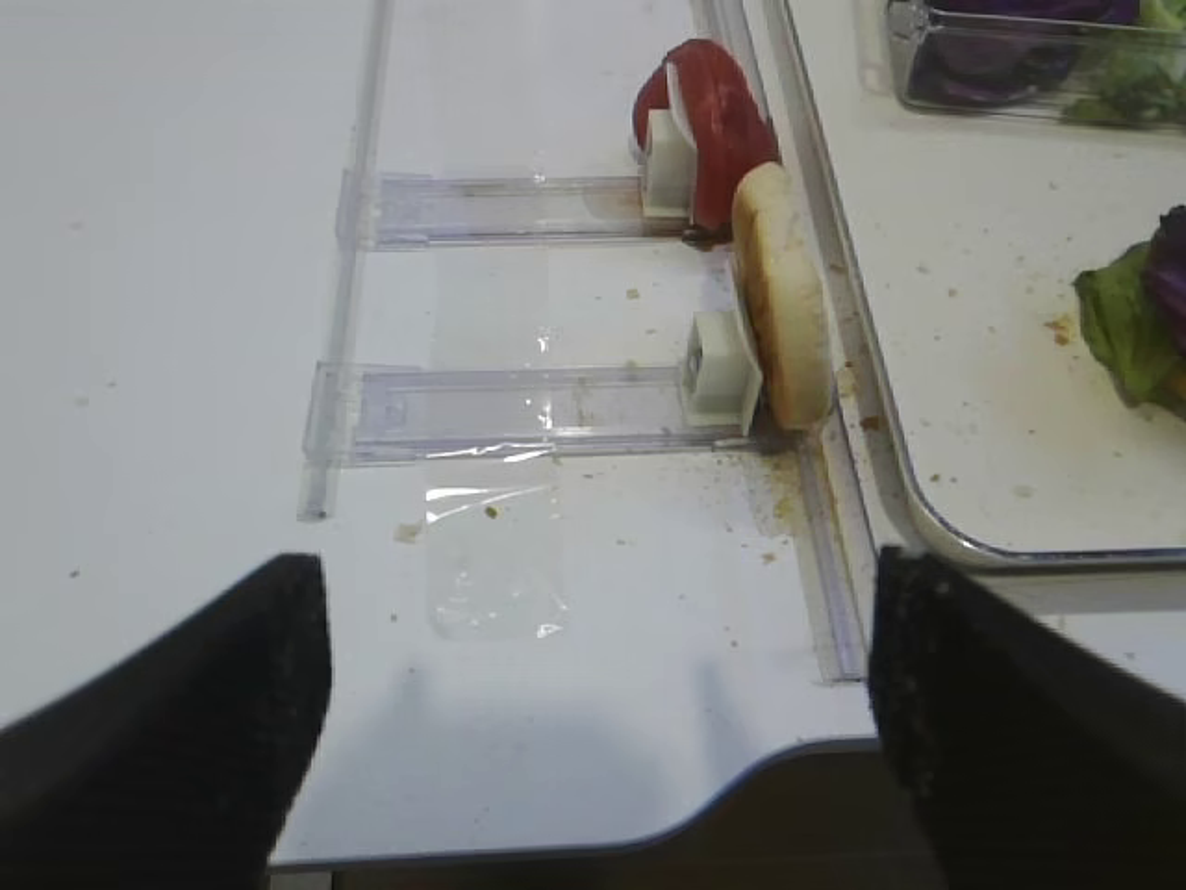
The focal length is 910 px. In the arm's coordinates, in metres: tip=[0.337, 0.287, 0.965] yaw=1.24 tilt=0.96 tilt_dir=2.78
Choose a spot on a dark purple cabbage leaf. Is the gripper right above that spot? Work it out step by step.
Dark purple cabbage leaf: pixel (977, 63)
Where the gripper would land: (566, 818)
Offset right in the picture: about 0.181 m
Offset up in the picture: about 0.310 m
Picture right, in the arm's axes = (cos(yaw), sin(yaw)) = (cos(1.24), sin(1.24)) = (0.325, 0.946)
Picture up, in the arm's axes = (-sin(yaw), cos(yaw)) = (-0.946, 0.325)
Move = offset right * picture right + offset up * picture up = 0.181 * (0.325, 0.946) + 0.310 * (-0.946, 0.325) = (-0.234, 0.272) m
Goal = tip + move = (0.337, 0.287) + (-0.234, 0.272) = (0.103, 0.559) m
Length of the move = sqrt((-0.234)^2 + 0.272^2) = 0.359 m
Lined up (within 0.02 m)? 0.359 >= 0.02, so no
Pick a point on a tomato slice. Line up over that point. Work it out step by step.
Tomato slice: pixel (734, 139)
Where the gripper would land: (566, 818)
Offset right in the picture: about 0.058 m
Offset up in the picture: about 0.222 m
Picture right, in the arm's axes = (cos(yaw), sin(yaw)) = (cos(1.24), sin(1.24)) = (0.325, 0.946)
Picture up, in the arm's axes = (-sin(yaw), cos(yaw)) = (-0.946, 0.325)
Move = offset right * picture right + offset up * picture up = 0.058 * (0.325, 0.946) + 0.222 * (-0.946, 0.325) = (-0.191, 0.127) m
Goal = tip + move = (0.337, 0.287) + (-0.191, 0.127) = (0.146, 0.414) m
Length of the move = sqrt((-0.191)^2 + 0.127^2) = 0.229 m
Lined up to begin with (within 0.02 m)? 0.229 >= 0.02, so no
